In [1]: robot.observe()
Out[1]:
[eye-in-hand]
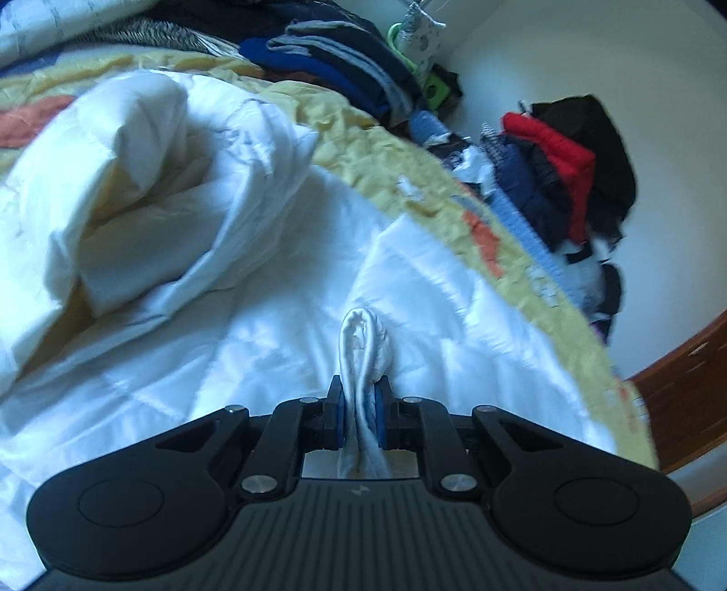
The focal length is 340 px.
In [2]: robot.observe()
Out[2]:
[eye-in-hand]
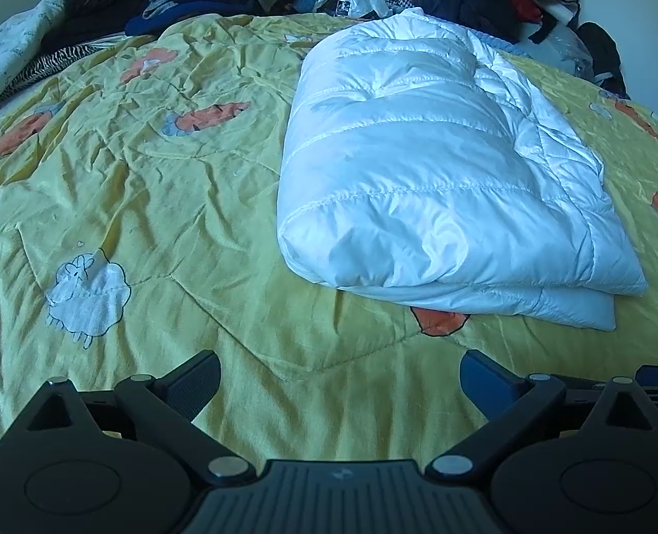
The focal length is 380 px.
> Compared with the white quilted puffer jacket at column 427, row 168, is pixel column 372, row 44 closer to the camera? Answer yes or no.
no
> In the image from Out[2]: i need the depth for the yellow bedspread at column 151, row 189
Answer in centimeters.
28.1
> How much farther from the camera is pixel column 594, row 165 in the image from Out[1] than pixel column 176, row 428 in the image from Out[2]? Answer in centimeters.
111.4
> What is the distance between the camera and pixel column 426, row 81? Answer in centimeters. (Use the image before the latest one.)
182.2
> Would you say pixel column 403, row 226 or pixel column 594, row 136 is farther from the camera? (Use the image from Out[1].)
pixel column 594, row 136
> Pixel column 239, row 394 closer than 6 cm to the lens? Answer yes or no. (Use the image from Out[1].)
no
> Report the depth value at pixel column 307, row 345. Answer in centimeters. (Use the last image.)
20.7
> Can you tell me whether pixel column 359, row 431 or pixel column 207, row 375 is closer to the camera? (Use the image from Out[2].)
pixel column 207, row 375
